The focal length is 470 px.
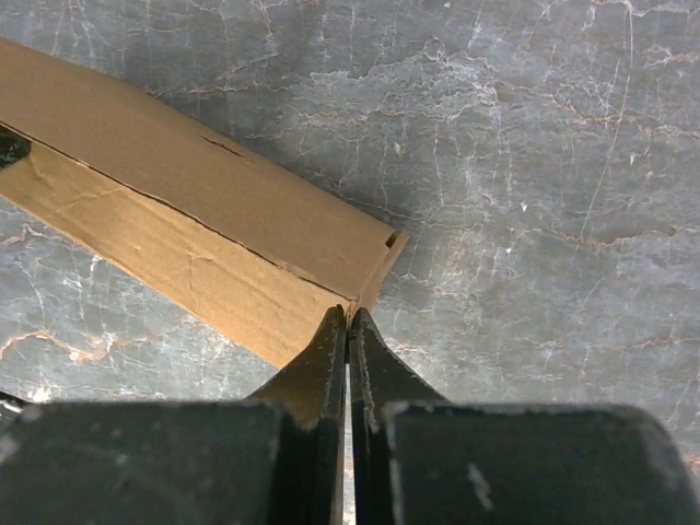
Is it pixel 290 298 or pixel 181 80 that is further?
pixel 181 80

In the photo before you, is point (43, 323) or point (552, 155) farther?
point (43, 323)

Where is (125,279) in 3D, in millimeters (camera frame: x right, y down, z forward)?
(-134, 10, 282)

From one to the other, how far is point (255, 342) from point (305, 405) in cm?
10.0

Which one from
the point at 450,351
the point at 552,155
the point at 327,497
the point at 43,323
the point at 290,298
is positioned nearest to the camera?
the point at 327,497

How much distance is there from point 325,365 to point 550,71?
21.0 centimetres

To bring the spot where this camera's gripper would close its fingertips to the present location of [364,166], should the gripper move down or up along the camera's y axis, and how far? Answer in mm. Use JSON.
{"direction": "up", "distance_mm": 69}

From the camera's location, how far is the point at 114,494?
0.030 metres

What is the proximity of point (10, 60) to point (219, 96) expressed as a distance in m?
0.101

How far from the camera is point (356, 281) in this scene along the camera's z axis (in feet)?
0.472

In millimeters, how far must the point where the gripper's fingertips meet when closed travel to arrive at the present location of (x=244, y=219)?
47

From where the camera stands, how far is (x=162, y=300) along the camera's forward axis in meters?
0.281

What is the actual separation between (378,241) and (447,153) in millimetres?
99

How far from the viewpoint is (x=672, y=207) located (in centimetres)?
23.8

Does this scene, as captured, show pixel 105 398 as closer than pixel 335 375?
No

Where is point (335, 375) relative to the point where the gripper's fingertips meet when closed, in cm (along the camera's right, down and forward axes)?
(-0.2, 0.5, -5.7)

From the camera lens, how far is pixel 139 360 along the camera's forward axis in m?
0.290

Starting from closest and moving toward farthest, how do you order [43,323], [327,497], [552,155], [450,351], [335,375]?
[327,497] → [335,375] → [552,155] → [450,351] → [43,323]

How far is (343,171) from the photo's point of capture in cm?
25.6

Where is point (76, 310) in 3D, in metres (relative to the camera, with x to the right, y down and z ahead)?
(-0.168, 0.029, 0.290)

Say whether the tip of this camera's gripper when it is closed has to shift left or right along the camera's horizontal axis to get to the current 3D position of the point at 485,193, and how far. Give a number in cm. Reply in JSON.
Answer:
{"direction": "right", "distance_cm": 7.2}

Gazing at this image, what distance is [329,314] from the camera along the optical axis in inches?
5.28

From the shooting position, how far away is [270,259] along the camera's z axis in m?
0.146

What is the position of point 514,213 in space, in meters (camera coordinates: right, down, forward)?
(0.087, -0.026, 0.248)

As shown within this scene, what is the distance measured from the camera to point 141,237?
172 mm

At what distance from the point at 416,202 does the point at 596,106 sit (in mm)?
101

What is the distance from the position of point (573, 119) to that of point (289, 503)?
24.8 centimetres
